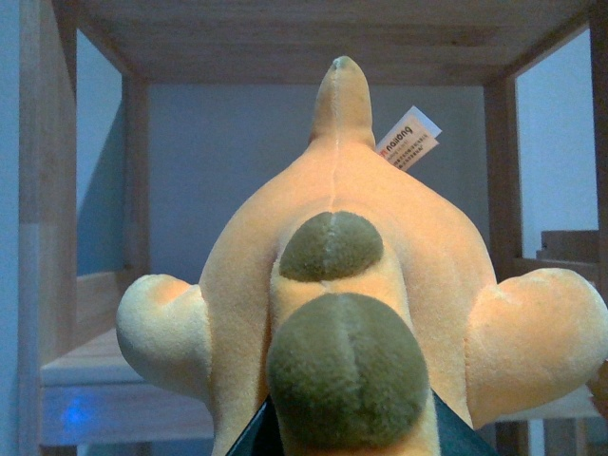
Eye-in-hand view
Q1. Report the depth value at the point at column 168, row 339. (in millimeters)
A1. 120 mm

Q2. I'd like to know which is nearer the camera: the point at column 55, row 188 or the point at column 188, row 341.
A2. the point at column 188, row 341

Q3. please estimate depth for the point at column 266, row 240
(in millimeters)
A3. 116 mm

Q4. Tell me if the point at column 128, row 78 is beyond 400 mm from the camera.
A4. yes

